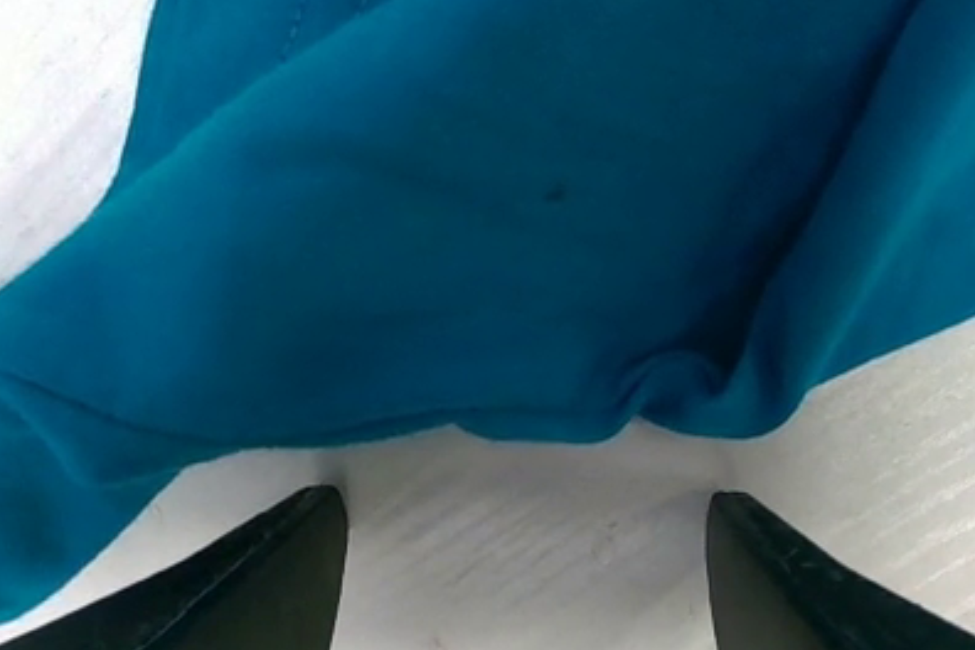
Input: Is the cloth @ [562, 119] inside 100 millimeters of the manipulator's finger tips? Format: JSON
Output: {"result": true}
